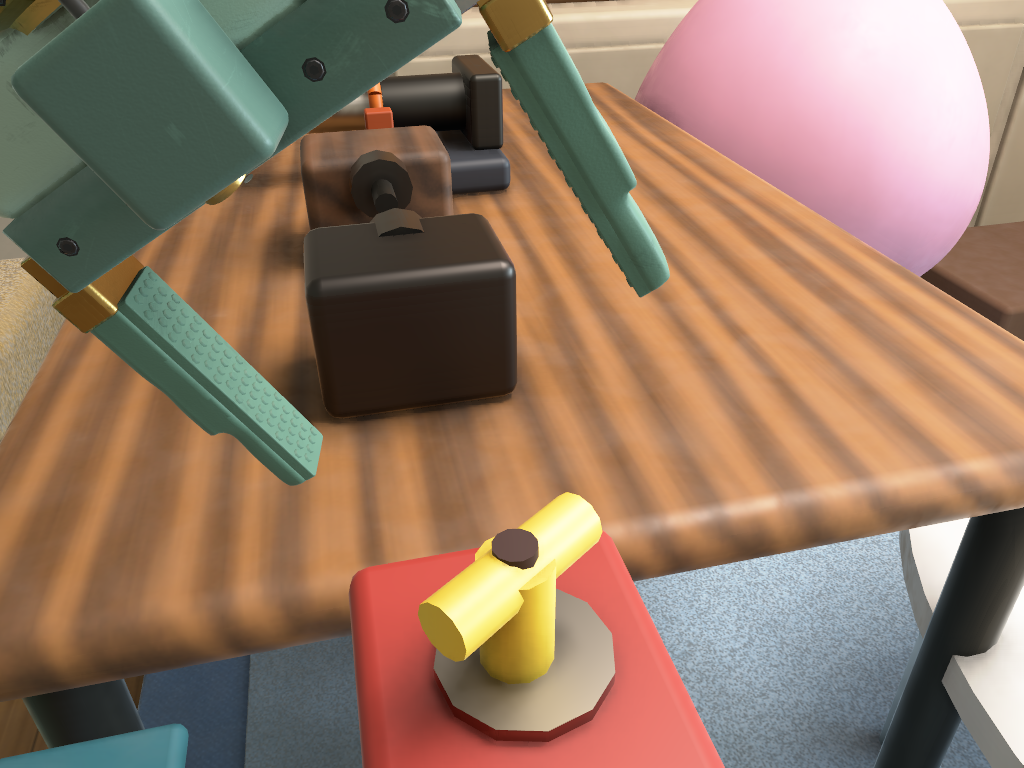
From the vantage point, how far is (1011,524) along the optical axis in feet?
1.969

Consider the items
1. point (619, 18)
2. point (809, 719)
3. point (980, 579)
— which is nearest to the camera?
point (980, 579)

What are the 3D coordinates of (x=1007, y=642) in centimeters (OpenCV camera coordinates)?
(42.0, 21.9, 67.5)

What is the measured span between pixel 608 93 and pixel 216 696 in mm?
1207

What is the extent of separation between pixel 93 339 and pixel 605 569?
52.4cm

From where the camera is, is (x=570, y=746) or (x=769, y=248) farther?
(x=769, y=248)

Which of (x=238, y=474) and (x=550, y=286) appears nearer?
(x=238, y=474)

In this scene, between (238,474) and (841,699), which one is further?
(841,699)

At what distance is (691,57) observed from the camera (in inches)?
53.06

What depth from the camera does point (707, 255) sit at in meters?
0.799

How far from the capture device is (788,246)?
0.815 m

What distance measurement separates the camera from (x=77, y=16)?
14.2 centimetres

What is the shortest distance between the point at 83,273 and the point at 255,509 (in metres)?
0.320

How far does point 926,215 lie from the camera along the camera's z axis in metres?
1.279

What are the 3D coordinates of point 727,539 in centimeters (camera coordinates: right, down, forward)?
(12.8, 9.3, 47.4)

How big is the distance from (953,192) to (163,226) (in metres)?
1.398

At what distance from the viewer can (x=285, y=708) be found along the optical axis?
123.0 centimetres

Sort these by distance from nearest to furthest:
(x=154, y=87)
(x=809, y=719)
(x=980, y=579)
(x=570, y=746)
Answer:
(x=154, y=87) < (x=570, y=746) < (x=980, y=579) < (x=809, y=719)

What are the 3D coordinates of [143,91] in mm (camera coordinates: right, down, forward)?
(-65, -52, 141)

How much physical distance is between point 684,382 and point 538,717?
366 mm

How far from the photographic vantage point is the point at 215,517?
476 mm

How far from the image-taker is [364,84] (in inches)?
6.44

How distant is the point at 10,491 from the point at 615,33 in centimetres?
167.4
